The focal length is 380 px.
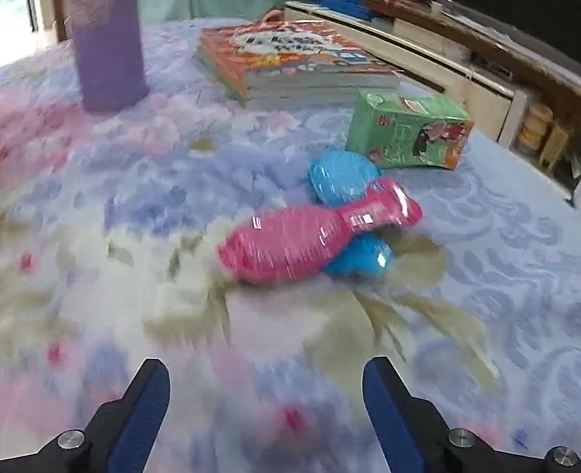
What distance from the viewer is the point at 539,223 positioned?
20.8 centimetres

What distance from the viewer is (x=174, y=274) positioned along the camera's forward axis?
0.16 metres

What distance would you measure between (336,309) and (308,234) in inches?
1.33

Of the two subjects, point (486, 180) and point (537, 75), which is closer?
point (486, 180)

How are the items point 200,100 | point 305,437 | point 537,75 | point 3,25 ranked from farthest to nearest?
point 3,25 → point 537,75 → point 200,100 → point 305,437

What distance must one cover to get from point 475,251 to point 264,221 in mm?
113

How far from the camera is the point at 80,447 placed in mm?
61

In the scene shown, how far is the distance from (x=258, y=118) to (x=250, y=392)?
19.7cm

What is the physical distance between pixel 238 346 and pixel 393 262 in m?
0.08

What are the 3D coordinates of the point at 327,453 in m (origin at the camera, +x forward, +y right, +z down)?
(0.111, 0.013, 0.072)

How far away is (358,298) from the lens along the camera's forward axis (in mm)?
157

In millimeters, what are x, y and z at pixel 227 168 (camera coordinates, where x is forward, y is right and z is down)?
(212, -35, -39)

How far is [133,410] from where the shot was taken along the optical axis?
0.08 meters

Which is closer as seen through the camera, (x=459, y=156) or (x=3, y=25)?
(x=459, y=156)

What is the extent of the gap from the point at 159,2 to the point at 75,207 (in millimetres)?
1656

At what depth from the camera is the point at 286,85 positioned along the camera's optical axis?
279 mm

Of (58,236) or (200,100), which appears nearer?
(58,236)

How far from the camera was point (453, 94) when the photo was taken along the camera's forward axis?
3.751 ft

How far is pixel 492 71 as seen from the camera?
111.0 cm

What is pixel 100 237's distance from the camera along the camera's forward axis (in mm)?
167

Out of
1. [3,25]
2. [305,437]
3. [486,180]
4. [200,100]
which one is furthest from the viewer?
[3,25]

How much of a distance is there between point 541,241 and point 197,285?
199 mm

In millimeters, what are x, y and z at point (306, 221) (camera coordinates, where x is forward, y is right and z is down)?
(167, 7, -7)
